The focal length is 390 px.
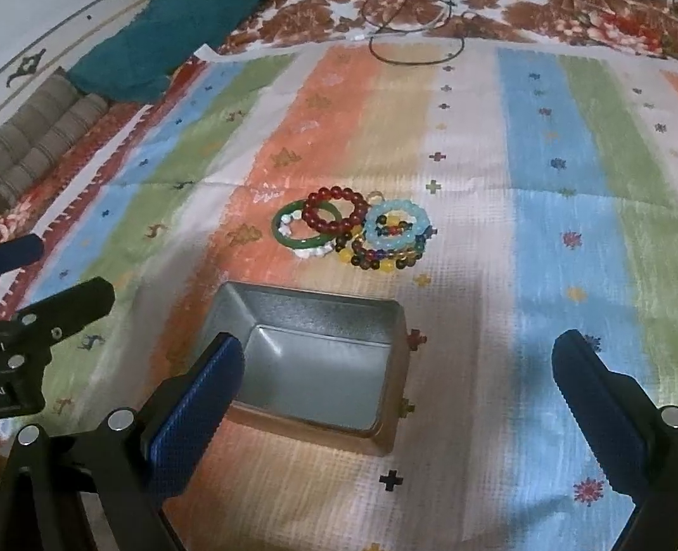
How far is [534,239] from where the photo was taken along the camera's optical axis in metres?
0.332

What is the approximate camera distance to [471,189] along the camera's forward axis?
384 mm

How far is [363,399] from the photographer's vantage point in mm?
284

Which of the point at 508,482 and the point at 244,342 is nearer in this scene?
the point at 508,482

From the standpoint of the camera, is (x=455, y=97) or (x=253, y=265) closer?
(x=253, y=265)

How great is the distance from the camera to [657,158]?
0.356 meters

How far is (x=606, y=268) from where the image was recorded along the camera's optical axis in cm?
29.6

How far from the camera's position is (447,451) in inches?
9.66

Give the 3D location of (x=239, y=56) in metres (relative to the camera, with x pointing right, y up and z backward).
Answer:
(-0.241, 0.474, -0.751)

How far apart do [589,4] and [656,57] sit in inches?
8.59

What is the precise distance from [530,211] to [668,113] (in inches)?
14.25

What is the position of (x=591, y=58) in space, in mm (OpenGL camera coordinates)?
(451, 393, -519)

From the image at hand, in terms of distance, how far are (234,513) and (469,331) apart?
0.232m

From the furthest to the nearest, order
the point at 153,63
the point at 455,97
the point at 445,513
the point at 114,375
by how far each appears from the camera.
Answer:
the point at 153,63
the point at 455,97
the point at 114,375
the point at 445,513

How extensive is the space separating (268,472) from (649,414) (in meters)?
0.259

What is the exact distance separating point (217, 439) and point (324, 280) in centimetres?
17.2

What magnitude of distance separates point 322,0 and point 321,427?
975mm

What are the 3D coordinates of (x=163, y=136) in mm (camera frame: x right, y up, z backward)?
(-314, 229, -600)

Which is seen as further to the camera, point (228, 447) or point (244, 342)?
point (244, 342)

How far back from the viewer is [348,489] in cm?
24.4

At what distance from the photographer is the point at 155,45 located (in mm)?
724

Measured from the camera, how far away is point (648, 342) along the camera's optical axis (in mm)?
245

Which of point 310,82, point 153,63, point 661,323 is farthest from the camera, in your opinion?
point 153,63
